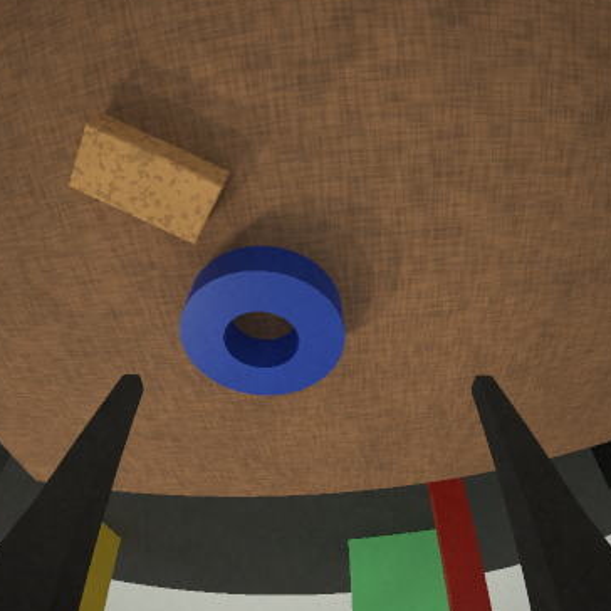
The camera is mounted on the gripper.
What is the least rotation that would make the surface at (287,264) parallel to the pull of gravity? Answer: 0°
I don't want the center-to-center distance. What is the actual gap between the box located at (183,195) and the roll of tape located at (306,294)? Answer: 1.5 cm
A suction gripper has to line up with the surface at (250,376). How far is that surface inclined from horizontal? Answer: 0°
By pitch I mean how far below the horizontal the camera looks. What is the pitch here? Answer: 53°
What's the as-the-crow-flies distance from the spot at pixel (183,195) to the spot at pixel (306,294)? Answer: 5.9 cm
